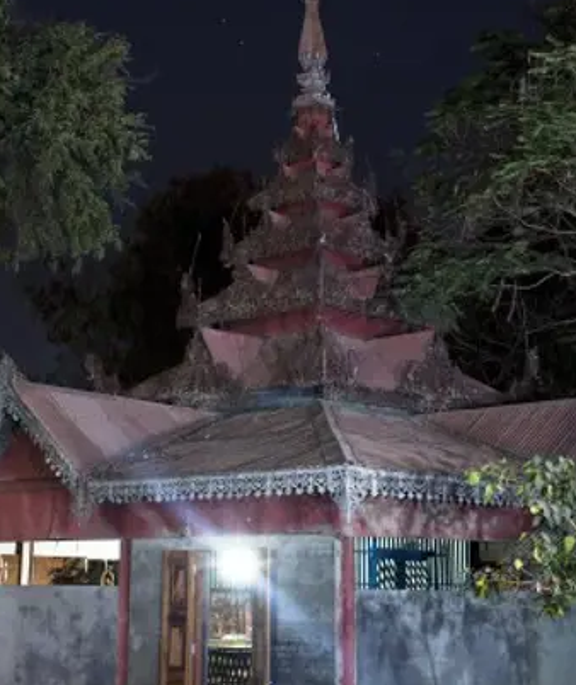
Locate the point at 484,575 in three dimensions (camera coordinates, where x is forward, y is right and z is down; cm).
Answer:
(1233, 183, 216)

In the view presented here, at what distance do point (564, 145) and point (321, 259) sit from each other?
6689 millimetres

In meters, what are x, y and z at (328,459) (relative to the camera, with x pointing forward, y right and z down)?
(13.68, 0.41, 1.21)

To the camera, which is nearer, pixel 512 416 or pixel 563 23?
pixel 512 416

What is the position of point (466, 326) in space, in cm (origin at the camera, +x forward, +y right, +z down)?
(2909, 394, -36)

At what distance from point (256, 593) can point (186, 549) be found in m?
1.06

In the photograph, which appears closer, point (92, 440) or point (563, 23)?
point (92, 440)

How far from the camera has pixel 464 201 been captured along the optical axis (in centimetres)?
1781

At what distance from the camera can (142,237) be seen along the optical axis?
120 ft

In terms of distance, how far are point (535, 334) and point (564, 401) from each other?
10613 millimetres

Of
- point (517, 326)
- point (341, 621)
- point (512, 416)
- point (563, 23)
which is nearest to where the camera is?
point (341, 621)

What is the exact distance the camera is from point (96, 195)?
16.2 m

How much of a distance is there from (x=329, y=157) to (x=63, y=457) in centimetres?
904

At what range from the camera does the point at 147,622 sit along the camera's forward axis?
15279mm

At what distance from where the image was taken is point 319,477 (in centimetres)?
1351

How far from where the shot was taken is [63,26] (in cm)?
1547

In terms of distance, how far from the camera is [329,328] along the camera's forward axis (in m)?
20.7

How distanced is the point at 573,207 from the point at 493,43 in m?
4.82

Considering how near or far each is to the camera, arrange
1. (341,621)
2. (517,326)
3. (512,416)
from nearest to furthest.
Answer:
(341,621) < (512,416) < (517,326)

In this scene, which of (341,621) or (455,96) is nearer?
(341,621)

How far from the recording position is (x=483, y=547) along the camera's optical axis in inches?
743

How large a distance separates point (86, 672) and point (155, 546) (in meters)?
1.80

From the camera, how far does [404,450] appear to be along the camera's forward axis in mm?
15208
